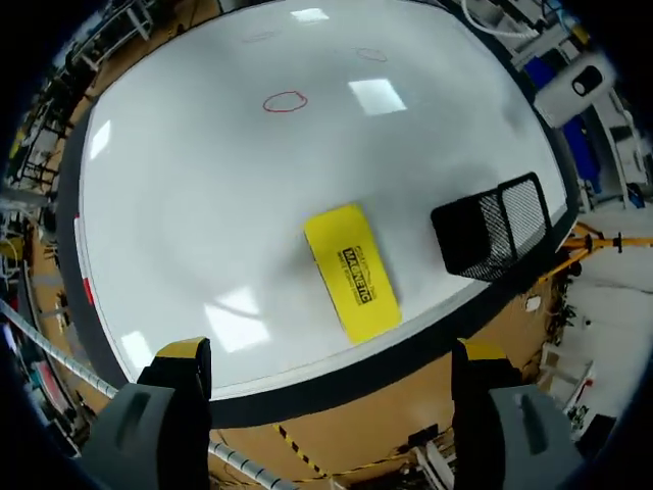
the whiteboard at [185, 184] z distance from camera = 176 mm
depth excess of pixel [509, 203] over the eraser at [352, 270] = 44 mm
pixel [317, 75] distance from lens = 191 mm
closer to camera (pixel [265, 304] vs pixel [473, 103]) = Pixel [265, 304]
